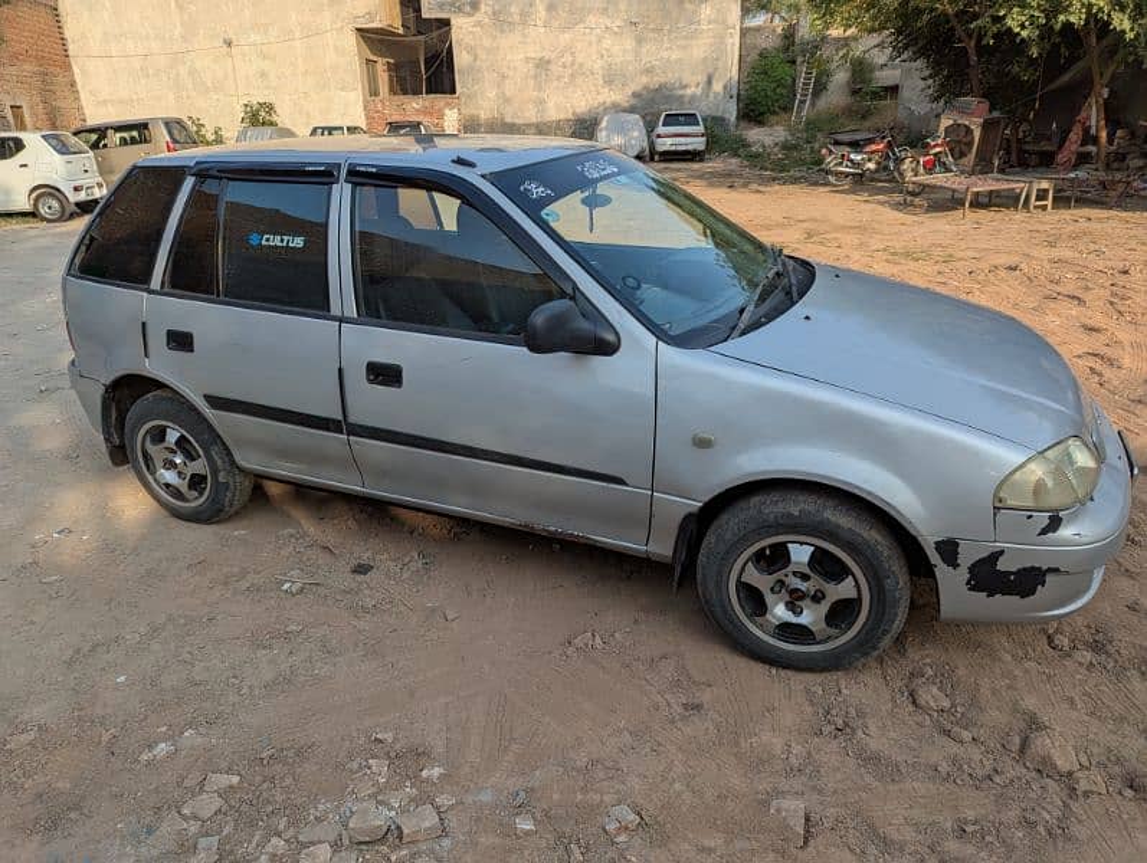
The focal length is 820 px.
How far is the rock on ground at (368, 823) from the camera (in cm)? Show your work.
Opposite edges: (346, 824), (391, 824)
True size ≈ 13.0 cm
Size in the image = 391 - 346 = 45 px
Depth = focal length · true size / size in the image = 820 · 13.0 / 45 = 236.9 cm
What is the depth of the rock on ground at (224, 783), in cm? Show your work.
Opposite edges: (204, 782), (239, 782)
True size ≈ 10.9 cm
Size in the image = 239 - 204 = 35 px
Depth = focal length · true size / size in the image = 820 · 10.9 / 35 = 255.4 cm
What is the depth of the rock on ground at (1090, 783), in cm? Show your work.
Opposite edges: (1072, 783), (1107, 783)
True size ≈ 10.4 cm
Size in the image = 1107 - 1072 = 35 px
Depth = focal length · true size / size in the image = 820 · 10.4 / 35 = 243.7 cm
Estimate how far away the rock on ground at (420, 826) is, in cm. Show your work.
Opposite edges: (398, 828), (440, 819)
True size ≈ 12.6 cm
Size in the image = √((440 - 398)² + (828 - 819)²) = 43 px
Depth = focal length · true size / size in the image = 820 · 12.6 / 43 = 240.3 cm
